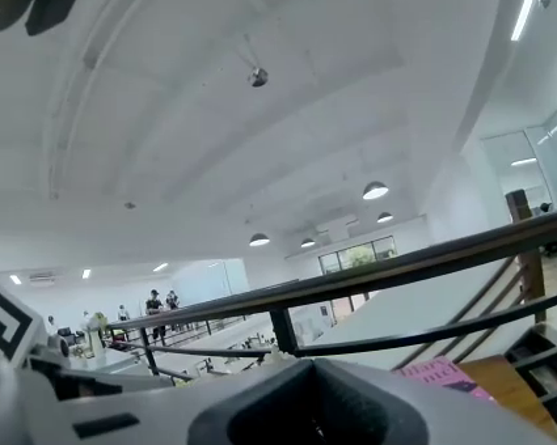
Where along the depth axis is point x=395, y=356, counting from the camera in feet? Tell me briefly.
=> The camera is separated from point x=395, y=356 by 4.5 ft.
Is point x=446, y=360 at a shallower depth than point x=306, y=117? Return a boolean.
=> true
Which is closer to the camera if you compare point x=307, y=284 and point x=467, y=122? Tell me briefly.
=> Of point x=467, y=122 and point x=307, y=284, the one nearer the lens is point x=307, y=284.
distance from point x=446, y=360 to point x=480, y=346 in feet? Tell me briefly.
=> The direct distance between point x=446, y=360 and point x=480, y=346 works out to 5.5 ft.
